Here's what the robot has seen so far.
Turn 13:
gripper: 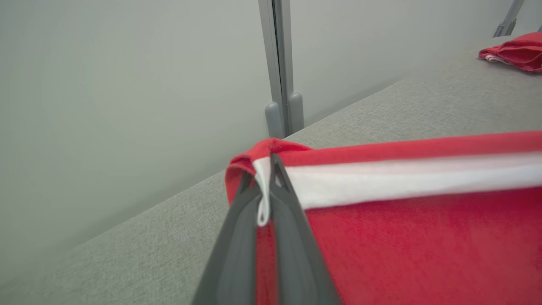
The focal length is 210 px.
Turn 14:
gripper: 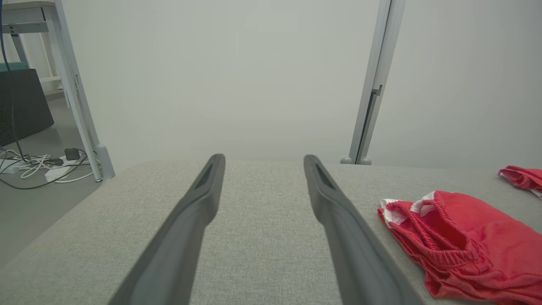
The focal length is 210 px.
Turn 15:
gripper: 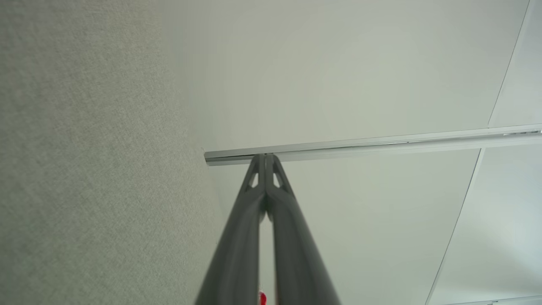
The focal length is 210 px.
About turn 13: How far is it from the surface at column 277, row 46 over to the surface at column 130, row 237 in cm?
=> Best guess: 41.2 centimetres.
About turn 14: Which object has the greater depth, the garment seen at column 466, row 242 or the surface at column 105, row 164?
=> The surface at column 105, row 164 is more distant.
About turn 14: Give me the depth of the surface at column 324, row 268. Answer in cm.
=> The depth is 23.1 centimetres.
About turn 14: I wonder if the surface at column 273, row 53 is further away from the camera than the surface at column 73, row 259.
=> Yes
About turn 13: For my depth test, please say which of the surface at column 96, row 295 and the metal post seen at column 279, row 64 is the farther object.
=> The metal post seen at column 279, row 64 is the more distant one.
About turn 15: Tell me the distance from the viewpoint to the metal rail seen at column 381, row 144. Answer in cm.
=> It's roughly 71.3 centimetres from the lens.
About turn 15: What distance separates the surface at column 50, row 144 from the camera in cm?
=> It's roughly 13.9 centimetres from the lens.
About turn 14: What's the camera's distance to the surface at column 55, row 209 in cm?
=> About 88.6 centimetres from the camera.
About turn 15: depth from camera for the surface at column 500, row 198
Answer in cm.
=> Approximately 75.7 centimetres.
